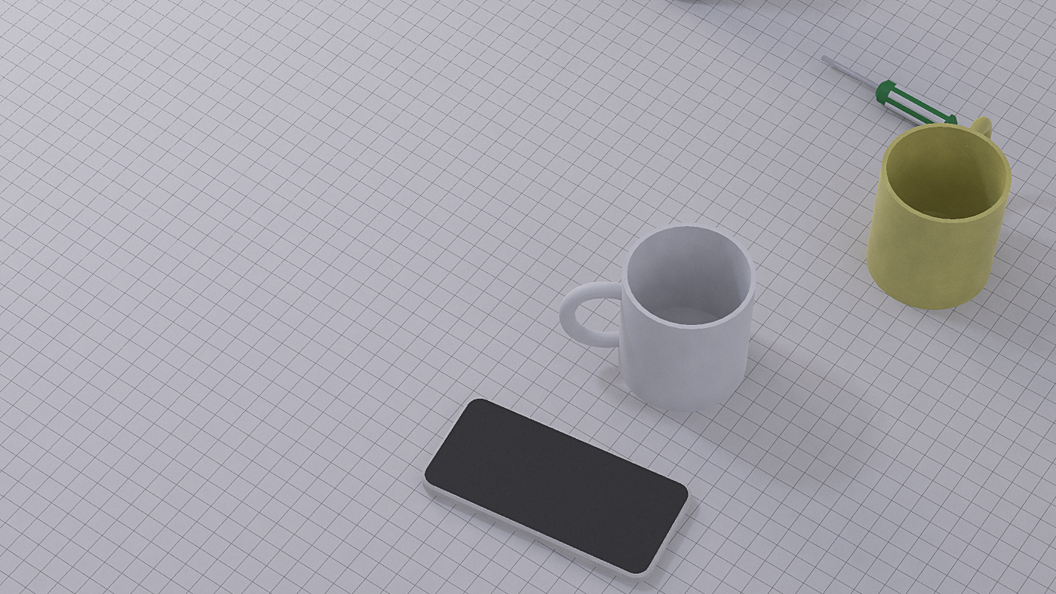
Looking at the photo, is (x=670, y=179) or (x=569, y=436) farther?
(x=670, y=179)

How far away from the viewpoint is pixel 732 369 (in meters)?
1.570

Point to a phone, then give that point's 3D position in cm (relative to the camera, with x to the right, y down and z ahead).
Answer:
[557,489], at (1.8, 11.3, 154.2)

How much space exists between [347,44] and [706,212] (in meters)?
0.276

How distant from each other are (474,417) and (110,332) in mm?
236

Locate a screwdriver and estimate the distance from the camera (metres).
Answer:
(900, 99), 1.715 metres

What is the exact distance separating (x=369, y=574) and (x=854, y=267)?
373 mm

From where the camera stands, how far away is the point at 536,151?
1708 mm

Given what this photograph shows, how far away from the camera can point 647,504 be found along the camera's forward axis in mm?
1536

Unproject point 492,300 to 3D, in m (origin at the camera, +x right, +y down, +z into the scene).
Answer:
(-0.022, 0.002, 1.635)

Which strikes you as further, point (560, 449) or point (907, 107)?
point (907, 107)

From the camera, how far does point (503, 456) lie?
1.556 metres

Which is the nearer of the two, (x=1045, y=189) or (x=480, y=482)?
(x=480, y=482)

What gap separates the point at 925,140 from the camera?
1.617 m

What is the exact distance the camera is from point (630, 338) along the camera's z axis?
5.108ft

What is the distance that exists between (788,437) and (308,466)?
0.288 meters

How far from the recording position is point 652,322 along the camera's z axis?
1.524 meters

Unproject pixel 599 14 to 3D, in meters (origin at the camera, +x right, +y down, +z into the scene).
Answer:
(0.048, -0.192, 1.781)

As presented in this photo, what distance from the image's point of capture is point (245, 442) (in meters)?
1.571
